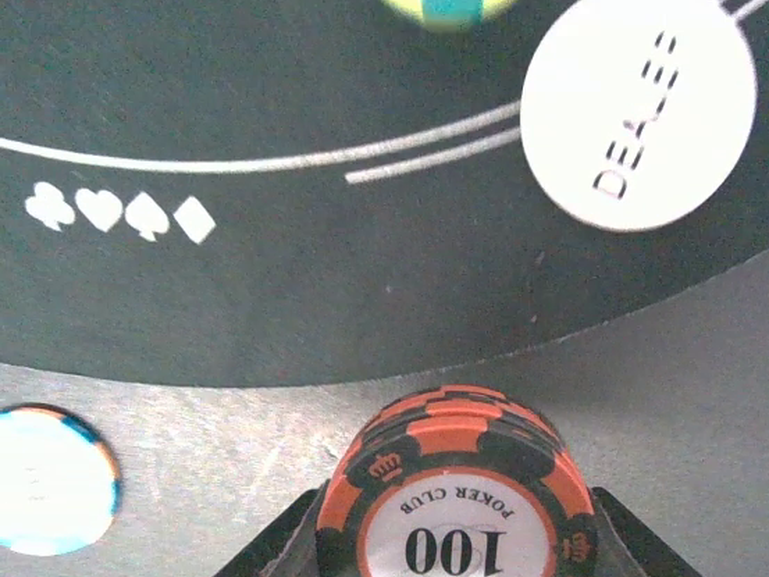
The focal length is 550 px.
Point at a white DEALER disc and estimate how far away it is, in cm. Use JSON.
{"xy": [641, 85], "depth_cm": 10.9}
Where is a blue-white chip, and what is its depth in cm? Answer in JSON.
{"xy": [60, 474], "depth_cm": 13.5}
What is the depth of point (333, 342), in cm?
12.7
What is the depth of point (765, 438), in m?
0.133
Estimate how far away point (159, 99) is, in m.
0.114
